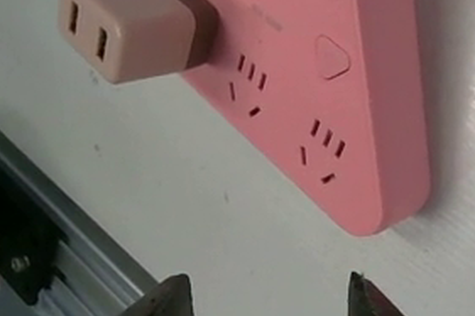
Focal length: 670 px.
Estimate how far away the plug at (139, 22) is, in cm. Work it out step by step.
Actual size: about 5.8 cm
Edges: (62, 34), (216, 12)
Apparent size = sqrt((216 - 62)^2 + (34 - 12)^2) = 156 px
Depth = focal length * actual size / apparent size = 670 * 5.8 / 156 = 24.9 cm
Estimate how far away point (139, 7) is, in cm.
23.5
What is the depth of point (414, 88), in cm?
23.2
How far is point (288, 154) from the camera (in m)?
0.255
